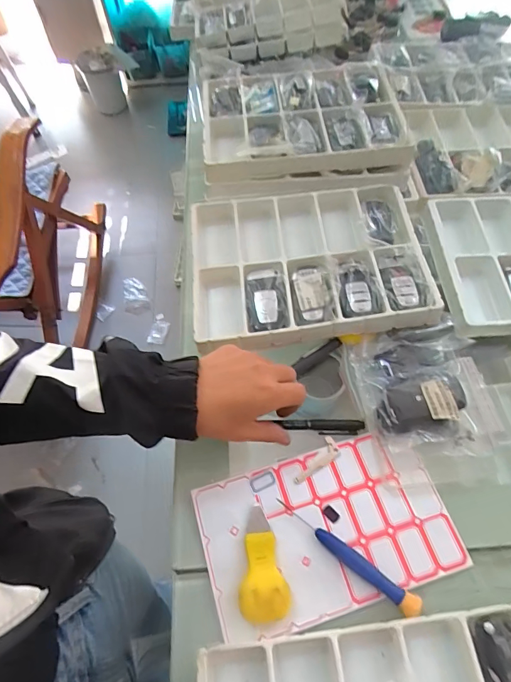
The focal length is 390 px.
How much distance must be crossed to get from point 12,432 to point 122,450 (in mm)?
1018

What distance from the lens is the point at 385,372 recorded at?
1.173ft

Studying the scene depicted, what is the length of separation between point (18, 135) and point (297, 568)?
4.015ft

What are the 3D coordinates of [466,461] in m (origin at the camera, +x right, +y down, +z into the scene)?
(0.181, 0.103, 0.335)

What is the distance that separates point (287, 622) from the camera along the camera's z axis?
11.56 inches

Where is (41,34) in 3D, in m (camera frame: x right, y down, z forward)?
(-0.978, -1.400, 1.783)

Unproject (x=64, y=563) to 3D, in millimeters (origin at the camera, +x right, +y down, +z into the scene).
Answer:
(-132, 154, 270)

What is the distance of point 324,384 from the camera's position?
2.215 ft

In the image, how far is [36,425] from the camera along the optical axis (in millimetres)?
293

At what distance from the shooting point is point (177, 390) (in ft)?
0.94

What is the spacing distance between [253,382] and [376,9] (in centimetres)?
79.8

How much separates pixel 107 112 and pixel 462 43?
1.96 metres

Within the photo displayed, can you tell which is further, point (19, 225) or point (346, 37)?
point (19, 225)

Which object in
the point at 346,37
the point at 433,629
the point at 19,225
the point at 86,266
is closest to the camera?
the point at 433,629

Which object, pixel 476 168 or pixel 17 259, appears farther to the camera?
pixel 17 259

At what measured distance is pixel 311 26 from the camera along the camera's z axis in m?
0.63

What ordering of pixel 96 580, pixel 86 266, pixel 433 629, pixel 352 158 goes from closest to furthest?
1. pixel 433 629
2. pixel 96 580
3. pixel 352 158
4. pixel 86 266

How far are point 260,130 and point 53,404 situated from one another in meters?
0.39

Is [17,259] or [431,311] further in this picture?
[17,259]

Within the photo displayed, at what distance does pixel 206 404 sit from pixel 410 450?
185mm

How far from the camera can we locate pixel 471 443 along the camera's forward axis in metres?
0.34

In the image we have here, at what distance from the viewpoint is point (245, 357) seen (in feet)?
1.07

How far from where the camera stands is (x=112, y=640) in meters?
0.35
